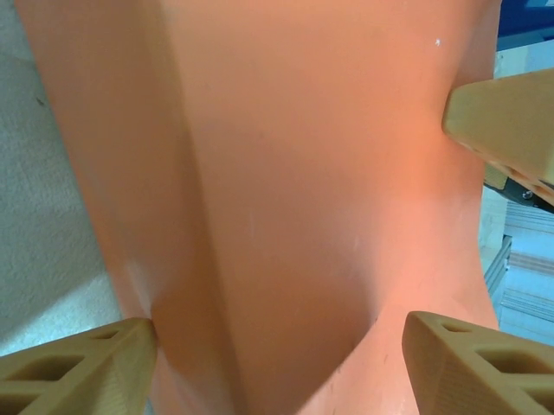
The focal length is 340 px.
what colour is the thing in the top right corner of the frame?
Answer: dark blue
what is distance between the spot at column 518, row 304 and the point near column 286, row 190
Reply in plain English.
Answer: It comes to 83.8 cm.
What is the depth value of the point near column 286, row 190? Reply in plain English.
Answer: The depth is 6.9 cm.
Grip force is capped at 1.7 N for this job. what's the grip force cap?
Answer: 1.7 N
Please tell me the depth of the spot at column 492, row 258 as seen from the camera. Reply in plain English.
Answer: Looks like 56.5 cm.
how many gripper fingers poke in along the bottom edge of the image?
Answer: two
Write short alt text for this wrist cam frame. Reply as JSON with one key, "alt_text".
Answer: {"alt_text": "Close-up of a smooth orange sheet with a fold in it, with tan gripper fingers at the bottom corners"}
